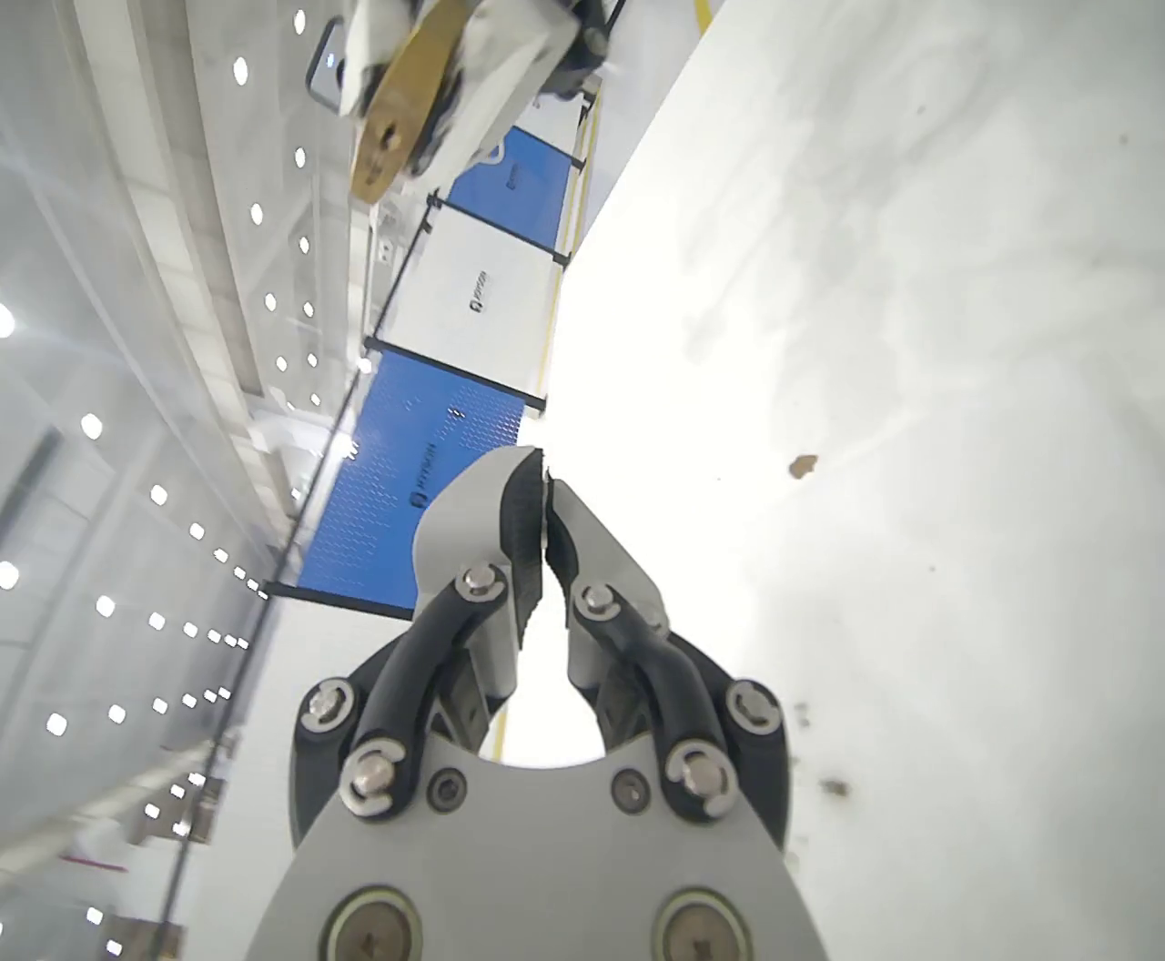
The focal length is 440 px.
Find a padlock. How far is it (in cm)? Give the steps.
Location: (401, 120)
Edges: (380, 85), (434, 110)
Apparent size = √((434 − 380)² + (110 − 85)²) = 60 px
Actual size ≈ 1.3 cm
Distance = focal length × actual size ÷ apparent size = 440 × 1.3 ÷ 60 = 9.5 cm
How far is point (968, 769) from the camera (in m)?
0.110
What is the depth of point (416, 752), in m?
0.062
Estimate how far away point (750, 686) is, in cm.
7.6
